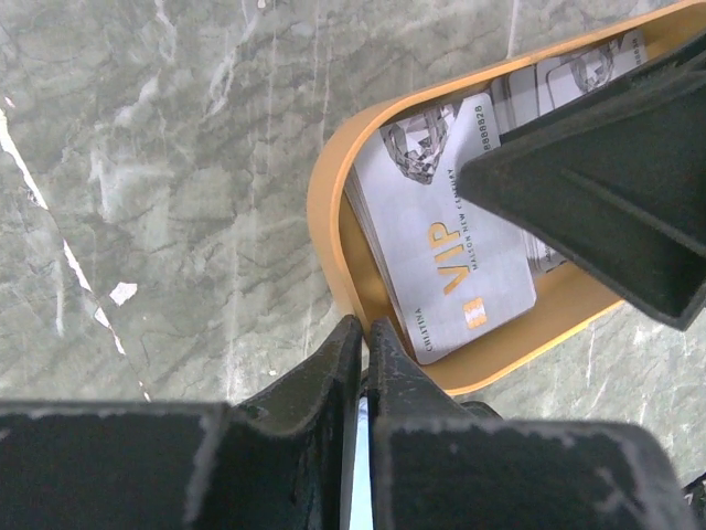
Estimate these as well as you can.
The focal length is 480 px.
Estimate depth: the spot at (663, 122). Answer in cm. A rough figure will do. 11 cm.
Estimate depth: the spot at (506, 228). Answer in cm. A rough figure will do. 17 cm.
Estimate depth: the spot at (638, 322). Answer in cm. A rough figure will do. 25 cm.
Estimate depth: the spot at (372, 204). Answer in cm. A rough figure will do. 15 cm.
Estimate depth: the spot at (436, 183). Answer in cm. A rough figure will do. 16 cm.
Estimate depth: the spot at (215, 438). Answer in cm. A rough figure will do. 3 cm.
